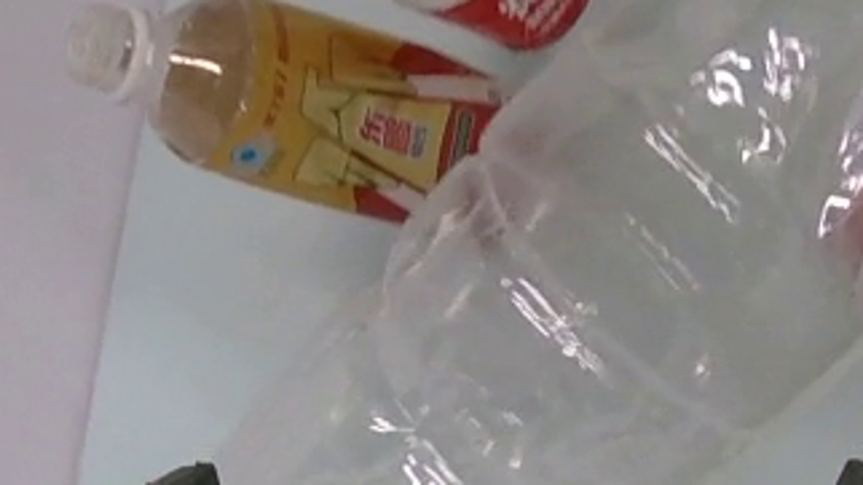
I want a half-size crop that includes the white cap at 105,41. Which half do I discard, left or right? Right.
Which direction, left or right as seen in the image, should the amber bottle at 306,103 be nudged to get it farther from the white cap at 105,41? Right.
